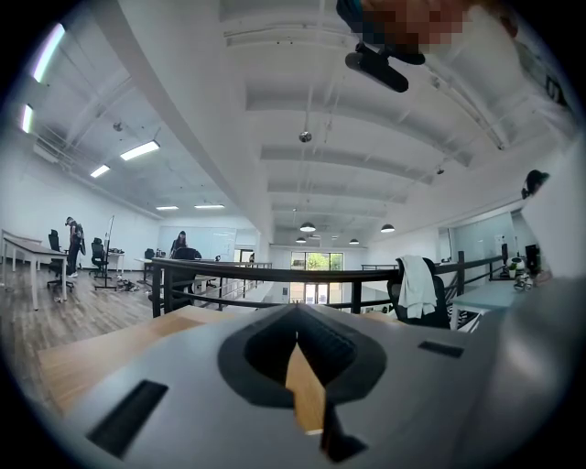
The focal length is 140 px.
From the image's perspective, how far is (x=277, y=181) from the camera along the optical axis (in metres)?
4.676

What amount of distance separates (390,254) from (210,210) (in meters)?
7.919

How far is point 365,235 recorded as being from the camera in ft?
21.435

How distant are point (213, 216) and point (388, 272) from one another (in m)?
5.762

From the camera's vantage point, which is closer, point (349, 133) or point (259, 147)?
point (349, 133)

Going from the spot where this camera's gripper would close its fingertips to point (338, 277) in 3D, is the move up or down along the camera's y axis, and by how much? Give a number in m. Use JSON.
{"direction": "down", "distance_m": 0.227}

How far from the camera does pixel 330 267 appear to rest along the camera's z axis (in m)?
6.335

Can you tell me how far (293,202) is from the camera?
5749 millimetres

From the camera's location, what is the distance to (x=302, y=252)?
636.9cm

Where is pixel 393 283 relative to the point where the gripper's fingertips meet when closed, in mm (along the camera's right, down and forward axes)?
(666, 280, 680)

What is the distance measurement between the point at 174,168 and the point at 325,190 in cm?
501.9

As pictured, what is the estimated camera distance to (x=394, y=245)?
5.343 m

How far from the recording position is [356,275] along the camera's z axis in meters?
0.855

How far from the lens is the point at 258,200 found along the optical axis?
12.602 ft

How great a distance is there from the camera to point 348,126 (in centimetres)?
235.0

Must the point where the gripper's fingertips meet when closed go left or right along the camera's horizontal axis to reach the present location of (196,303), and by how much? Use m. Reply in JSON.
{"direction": "left", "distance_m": 1.323}

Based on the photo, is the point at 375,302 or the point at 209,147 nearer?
the point at 375,302

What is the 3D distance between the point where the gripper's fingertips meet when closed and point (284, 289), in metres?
6.589

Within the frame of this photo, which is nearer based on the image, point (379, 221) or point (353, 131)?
point (353, 131)

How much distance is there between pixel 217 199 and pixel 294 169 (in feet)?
10.353

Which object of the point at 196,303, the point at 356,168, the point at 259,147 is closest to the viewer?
the point at 196,303

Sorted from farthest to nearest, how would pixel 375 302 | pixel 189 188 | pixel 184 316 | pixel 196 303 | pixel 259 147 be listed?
pixel 189 188 > pixel 259 147 > pixel 196 303 > pixel 375 302 > pixel 184 316

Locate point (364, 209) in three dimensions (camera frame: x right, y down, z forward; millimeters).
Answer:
(3122, -1109, 5634)

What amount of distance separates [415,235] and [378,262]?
83.59 inches

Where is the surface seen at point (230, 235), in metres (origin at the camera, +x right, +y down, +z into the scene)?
(-2.409, 0.054, 4.955)

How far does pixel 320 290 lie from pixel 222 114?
21.231 feet

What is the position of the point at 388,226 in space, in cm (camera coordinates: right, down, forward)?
(359.5, -29.4, 463.9)
